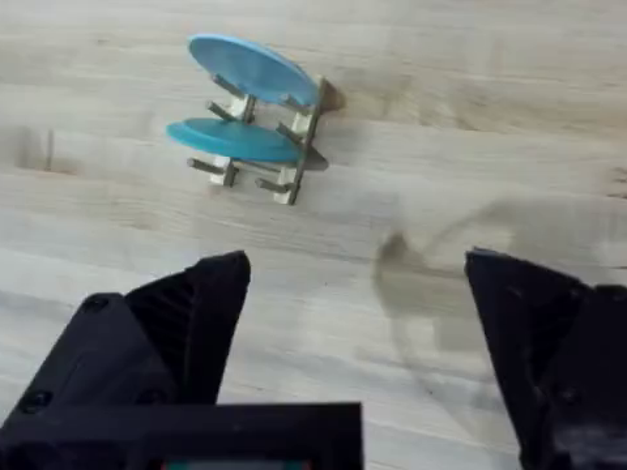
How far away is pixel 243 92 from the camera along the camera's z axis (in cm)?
45.2

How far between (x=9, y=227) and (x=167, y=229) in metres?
0.193

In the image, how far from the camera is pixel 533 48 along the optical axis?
0.408 m

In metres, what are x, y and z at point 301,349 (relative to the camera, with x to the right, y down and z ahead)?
(-0.011, 0.111, 0.467)

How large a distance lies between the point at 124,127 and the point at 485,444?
474 mm

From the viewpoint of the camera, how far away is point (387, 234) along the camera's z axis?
1.456ft

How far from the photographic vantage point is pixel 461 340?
1.394 ft

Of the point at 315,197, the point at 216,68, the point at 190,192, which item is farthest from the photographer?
the point at 190,192

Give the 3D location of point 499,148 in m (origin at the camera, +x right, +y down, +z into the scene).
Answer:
(0.167, -0.078, 0.416)

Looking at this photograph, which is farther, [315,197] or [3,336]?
[3,336]

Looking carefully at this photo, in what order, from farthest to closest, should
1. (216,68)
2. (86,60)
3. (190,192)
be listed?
(86,60), (190,192), (216,68)

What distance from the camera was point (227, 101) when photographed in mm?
488

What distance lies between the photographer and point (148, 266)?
1.679 ft

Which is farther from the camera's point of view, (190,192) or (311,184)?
(190,192)

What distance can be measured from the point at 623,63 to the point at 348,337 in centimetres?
34.5

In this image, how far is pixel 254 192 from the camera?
1.576 ft

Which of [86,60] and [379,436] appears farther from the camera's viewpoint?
[86,60]

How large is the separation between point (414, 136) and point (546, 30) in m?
0.147

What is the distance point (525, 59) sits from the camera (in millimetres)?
409

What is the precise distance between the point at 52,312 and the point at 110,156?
181 mm

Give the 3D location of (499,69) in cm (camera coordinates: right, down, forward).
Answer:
(16.8, -14.9, 41.6)

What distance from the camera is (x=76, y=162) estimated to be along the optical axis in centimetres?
53.6
